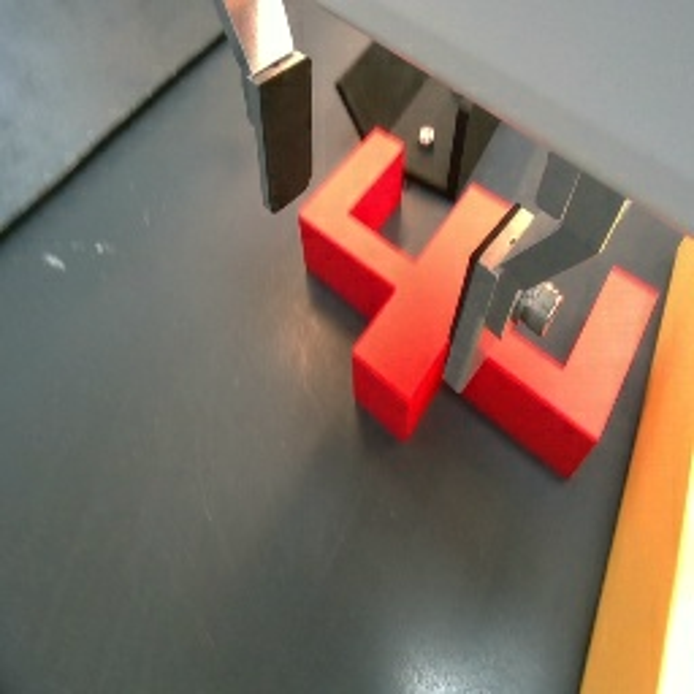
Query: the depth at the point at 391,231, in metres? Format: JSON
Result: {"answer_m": 0.253}
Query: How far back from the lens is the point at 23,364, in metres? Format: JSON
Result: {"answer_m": 0.226}
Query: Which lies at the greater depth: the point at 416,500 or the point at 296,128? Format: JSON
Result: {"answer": "point at 416,500"}
